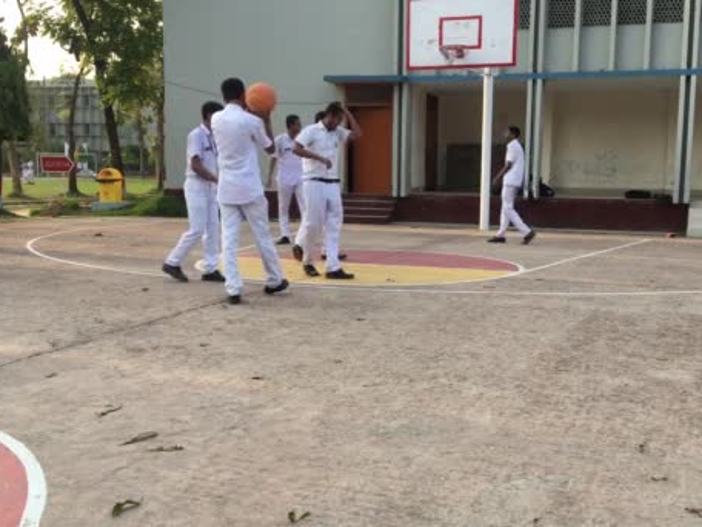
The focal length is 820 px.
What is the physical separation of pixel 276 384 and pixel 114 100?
2258 centimetres

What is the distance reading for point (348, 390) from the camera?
4.61 metres

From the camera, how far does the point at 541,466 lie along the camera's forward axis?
351cm

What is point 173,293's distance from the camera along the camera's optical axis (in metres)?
7.77

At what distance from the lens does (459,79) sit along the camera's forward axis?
1840 centimetres

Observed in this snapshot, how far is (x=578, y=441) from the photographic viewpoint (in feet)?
12.4

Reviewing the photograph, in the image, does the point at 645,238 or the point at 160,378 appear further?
the point at 645,238

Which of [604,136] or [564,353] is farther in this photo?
[604,136]

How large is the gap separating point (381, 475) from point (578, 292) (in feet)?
16.5

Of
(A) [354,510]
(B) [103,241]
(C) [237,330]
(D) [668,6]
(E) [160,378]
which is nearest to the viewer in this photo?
(A) [354,510]

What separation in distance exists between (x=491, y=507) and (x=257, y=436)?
1271mm

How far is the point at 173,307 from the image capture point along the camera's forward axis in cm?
704

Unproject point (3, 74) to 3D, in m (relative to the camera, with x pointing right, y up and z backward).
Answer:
(-8.49, 4.62, -20.36)

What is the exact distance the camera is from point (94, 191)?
3894cm

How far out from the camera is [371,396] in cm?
449

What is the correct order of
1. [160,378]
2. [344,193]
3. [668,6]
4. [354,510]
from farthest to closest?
[344,193] > [668,6] > [160,378] > [354,510]

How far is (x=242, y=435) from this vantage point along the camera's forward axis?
155 inches

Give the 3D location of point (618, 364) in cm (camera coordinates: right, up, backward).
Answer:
(170, -64, -513)

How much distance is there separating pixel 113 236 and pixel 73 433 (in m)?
10.7

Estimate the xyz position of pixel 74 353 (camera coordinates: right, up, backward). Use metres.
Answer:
(-1.83, -0.60, -5.50)

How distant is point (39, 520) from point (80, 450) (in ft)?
2.26

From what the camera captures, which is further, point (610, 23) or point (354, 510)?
point (610, 23)

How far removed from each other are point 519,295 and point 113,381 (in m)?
4.17
